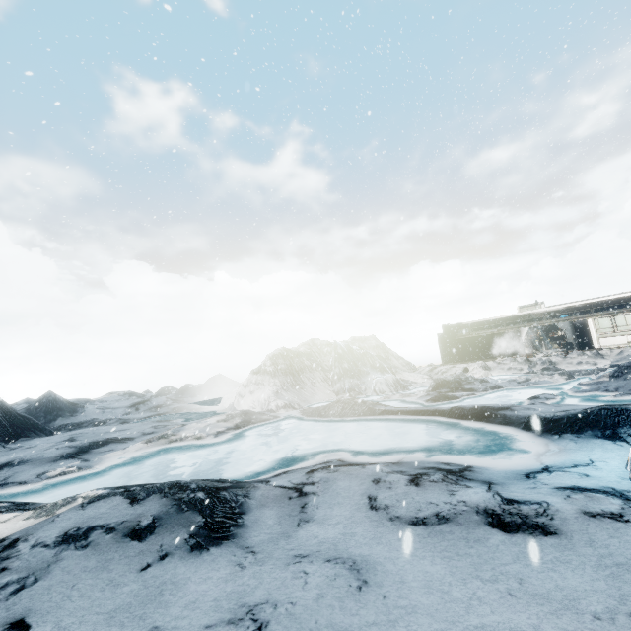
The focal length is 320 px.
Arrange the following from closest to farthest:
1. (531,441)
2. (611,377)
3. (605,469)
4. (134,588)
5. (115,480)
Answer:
(134,588) < (605,469) < (531,441) < (115,480) < (611,377)

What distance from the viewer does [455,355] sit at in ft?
120

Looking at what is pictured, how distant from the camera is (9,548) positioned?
5785 mm

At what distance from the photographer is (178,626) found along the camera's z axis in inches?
149

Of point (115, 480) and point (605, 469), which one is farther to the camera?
point (115, 480)

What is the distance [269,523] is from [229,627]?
289 centimetres

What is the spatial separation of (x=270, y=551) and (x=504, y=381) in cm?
2353

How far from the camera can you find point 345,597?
4008 millimetres

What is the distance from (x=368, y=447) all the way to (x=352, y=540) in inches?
282

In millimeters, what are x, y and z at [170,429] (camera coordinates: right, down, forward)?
(-8916, 6982, 19344)

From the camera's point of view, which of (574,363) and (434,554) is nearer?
(434,554)

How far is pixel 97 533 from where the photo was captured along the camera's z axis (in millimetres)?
5906

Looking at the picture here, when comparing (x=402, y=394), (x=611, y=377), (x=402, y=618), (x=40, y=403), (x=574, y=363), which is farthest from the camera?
(x=40, y=403)

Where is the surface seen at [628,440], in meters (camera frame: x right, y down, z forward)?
(7.98, 3.18, 8.05)

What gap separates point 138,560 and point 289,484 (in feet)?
12.4

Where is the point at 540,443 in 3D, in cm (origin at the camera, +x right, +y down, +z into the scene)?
(667, 378, 934)

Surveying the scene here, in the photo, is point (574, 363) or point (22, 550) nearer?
point (22, 550)

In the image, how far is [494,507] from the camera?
542 centimetres

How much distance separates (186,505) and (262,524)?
1670 mm

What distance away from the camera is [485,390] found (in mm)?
19672

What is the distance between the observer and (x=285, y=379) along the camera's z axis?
27781mm

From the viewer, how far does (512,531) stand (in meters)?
4.78

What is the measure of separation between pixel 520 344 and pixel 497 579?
33.4m
